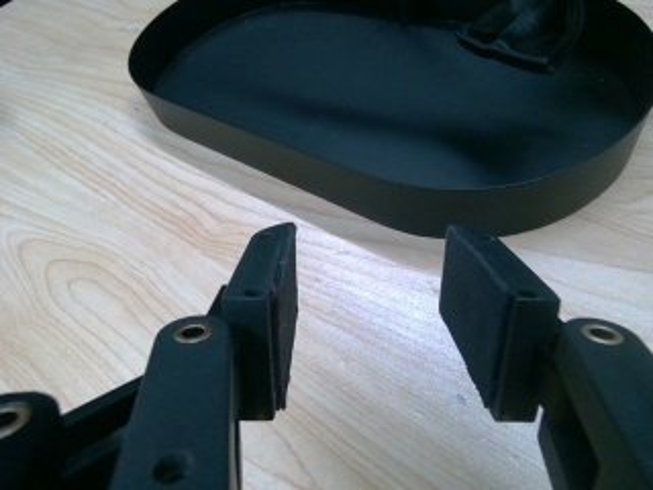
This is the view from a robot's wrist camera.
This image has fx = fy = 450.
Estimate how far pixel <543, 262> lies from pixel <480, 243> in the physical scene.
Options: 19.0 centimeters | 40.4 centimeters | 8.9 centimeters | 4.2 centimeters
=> 8.9 centimeters
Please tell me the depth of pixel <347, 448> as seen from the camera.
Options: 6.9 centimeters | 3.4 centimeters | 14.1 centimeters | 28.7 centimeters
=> 14.1 centimeters
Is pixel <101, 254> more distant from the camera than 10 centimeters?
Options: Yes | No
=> Yes
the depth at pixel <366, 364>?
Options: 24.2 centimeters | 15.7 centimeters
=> 15.7 centimeters
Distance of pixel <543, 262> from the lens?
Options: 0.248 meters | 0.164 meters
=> 0.164 meters
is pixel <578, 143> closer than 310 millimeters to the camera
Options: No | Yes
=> Yes
